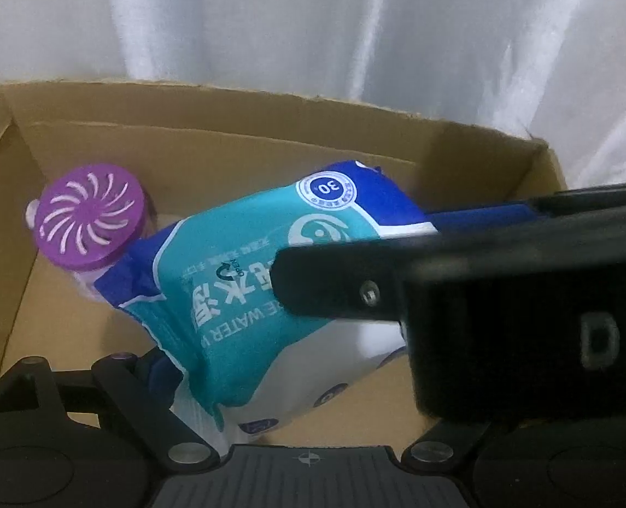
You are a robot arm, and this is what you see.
How much farther away does point (119, 23) sit than point (438, 368)?
Answer: roughly 119 mm
So how far away from us is point (129, 436) in this picture?
Answer: roughly 69 mm
Work out how far point (351, 199) is from the camera's viewpoint.
Answer: roughly 128 mm
Need the closer of point (251, 173) and point (516, 151) to the camera.
Answer: point (516, 151)
Depth estimate for point (117, 128), please.
Answer: roughly 189 mm
